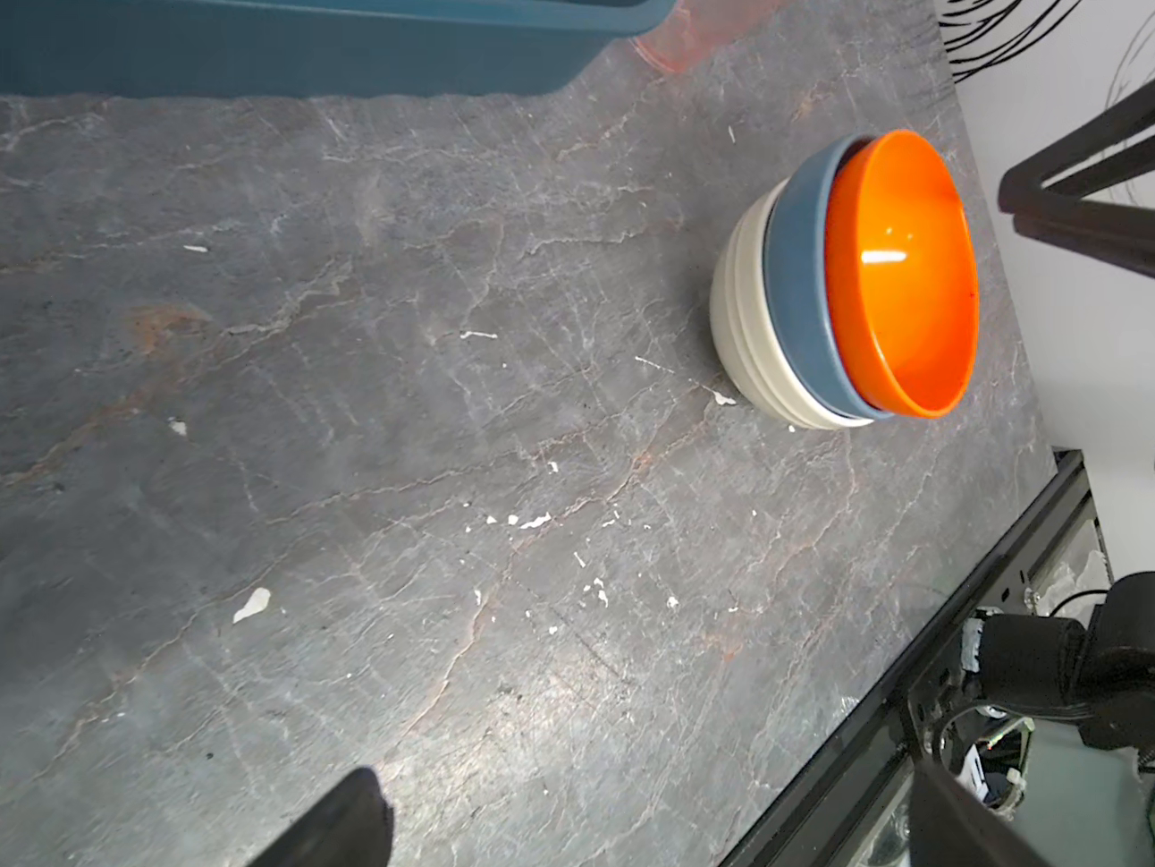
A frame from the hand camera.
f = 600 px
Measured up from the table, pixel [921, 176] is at 3.9 inches.
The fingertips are 5.7 inches off the table.
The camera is 8.9 inches above the table.
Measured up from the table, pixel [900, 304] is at 3.0 inches.
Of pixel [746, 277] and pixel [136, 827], pixel [746, 277] is higher.
